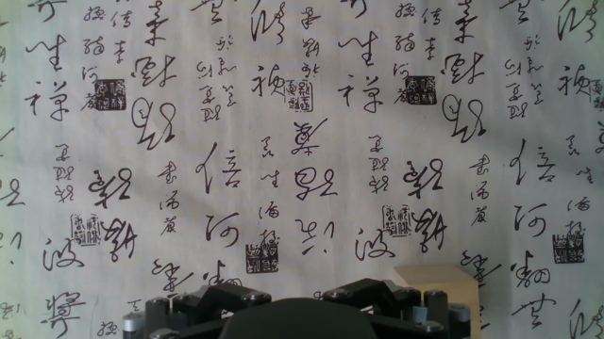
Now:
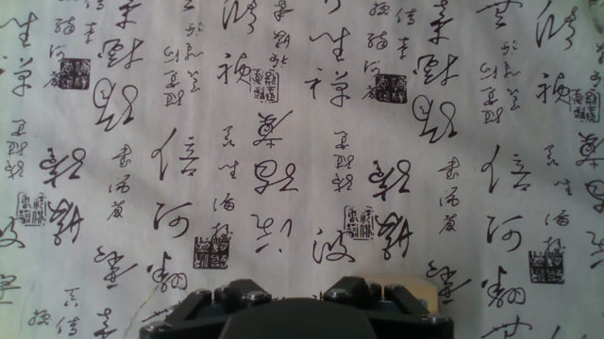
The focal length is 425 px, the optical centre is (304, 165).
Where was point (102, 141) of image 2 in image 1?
[146, 160]
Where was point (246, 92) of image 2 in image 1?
[281, 103]
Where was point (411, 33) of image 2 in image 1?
[437, 33]
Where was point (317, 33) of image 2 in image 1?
[345, 39]
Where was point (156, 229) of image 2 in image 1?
[208, 240]
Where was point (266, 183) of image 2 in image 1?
[307, 189]
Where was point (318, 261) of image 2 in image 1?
[361, 258]
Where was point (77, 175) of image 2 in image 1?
[127, 195]
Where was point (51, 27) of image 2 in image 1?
[80, 49]
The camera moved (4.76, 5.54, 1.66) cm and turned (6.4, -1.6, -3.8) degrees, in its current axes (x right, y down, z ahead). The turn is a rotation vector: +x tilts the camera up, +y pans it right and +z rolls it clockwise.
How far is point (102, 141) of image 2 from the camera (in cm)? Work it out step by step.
Same point in image 1: (146, 160)
Lens distortion: small
Corrected for the turn = (146, 160) rotated by (-6.4, 1.6, 3.8) degrees = (158, 197)
Disparity in x = 158 - 102 = 56 px
Pixels from centre = 158 - 304 = -146 px
Depth = (focal length * move right - pixels from centre * move ahead) / disparity = (425 * 4.76 - (-146) * 1.66) / 56 = (2023 - (-242.36)) / 56 = 2265.36 / 56 = 40.5 cm
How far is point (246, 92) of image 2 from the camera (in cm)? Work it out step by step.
Same point in image 1: (281, 103)
Lens distortion: small
Corrected for the turn = (281, 103) rotated by (-6.4, 1.6, 3.8) degrees = (296, 150)
Disparity in y = 150 - 92 = 58 px
Pixels from centre = 150 - 165 = -15 px
Depth = (focal length * move down - pixels from centre * move ahead) / disparity = (425 * 5.54 - (-15) * 1.66) / 58 = (2354.5 - (-24.9)) / 58 = 2379.4 / 58 = 41.0 cm
